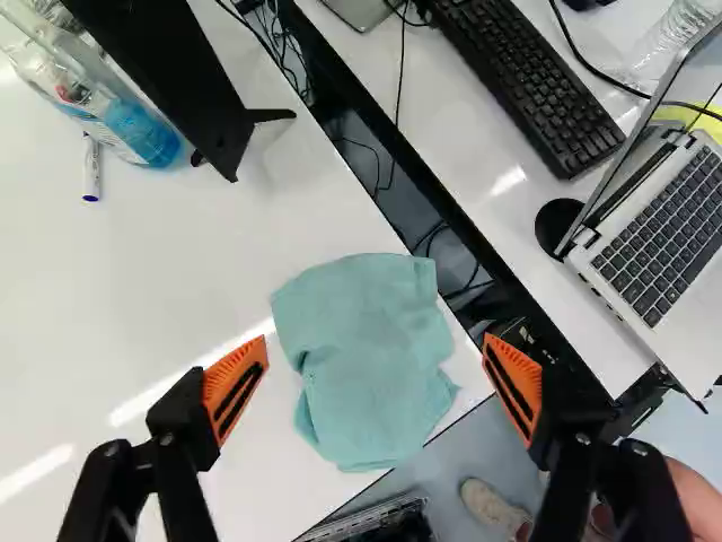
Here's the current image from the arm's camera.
less depth (the surface at x=302, y=264 vs the surface at x=668, y=471): the surface at x=668, y=471
shallower of the surface at x=327, y=506 and the marker at x=90, y=169: the surface at x=327, y=506
Euclidean distance the surface at x=602, y=160 to the marker at x=90, y=169: 26.9 in
range to the surface at x=602, y=160: 14.1 in
camera-to-surface at x=305, y=22 distance: 16.1 in
